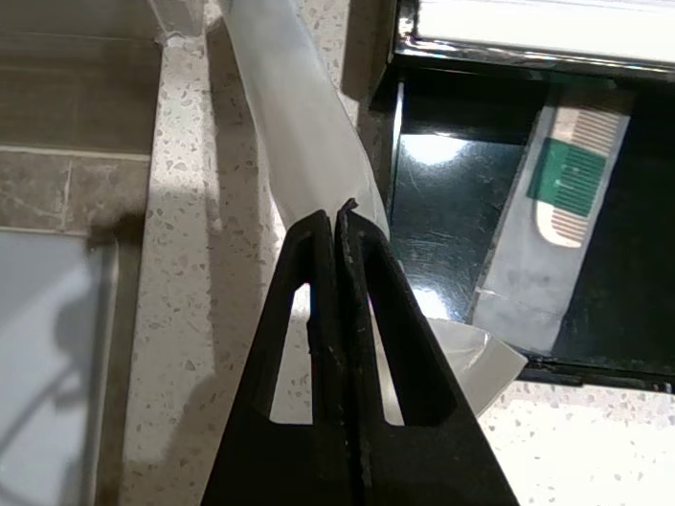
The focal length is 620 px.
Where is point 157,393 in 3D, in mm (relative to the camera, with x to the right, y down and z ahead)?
(-83, 64, 279)

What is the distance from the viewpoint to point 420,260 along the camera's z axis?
11.29 inches

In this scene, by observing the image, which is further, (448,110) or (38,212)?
(38,212)

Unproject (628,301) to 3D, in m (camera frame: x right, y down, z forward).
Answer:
(0.128, 0.022, 0.288)

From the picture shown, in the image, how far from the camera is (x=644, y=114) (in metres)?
0.292

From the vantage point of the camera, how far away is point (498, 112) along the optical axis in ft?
0.949

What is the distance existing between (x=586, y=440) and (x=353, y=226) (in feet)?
0.719

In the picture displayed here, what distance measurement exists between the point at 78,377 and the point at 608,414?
1.290 ft

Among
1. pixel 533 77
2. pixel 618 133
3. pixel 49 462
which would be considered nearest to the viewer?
pixel 533 77

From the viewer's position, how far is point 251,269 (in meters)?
0.288

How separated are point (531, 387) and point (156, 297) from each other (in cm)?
17.7

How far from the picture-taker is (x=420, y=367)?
9.5 centimetres

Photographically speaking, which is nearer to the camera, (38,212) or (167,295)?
(167,295)

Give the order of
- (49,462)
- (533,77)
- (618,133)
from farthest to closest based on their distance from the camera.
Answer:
(49,462)
(618,133)
(533,77)

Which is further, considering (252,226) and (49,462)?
(49,462)

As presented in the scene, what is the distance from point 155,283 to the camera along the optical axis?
283mm

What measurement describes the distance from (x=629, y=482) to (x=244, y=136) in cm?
23.7

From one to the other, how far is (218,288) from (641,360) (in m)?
0.189

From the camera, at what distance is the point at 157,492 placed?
10.83 inches

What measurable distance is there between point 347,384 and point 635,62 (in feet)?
0.693

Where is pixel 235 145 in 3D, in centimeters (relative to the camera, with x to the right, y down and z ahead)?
(-4.9, -5.1, 29.2)

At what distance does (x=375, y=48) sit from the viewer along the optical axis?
0.302 meters

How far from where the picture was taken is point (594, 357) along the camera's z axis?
28.2 cm
